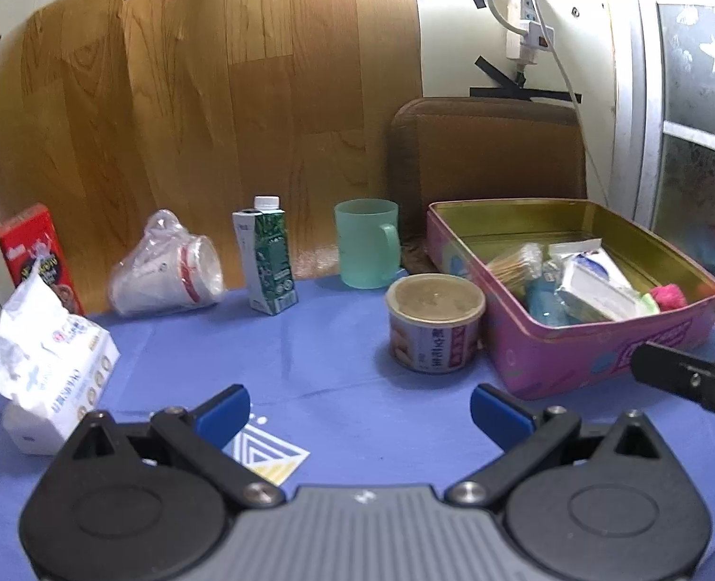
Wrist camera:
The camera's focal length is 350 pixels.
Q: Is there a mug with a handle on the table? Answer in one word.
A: Yes
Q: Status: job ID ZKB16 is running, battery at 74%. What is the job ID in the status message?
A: ZKB16
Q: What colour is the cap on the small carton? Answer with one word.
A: White
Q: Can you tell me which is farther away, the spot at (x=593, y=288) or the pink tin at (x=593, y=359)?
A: spot at (x=593, y=288)
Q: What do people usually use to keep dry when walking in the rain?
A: An umbrella
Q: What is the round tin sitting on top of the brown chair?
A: The round tin is on the table, not on top of the chair.
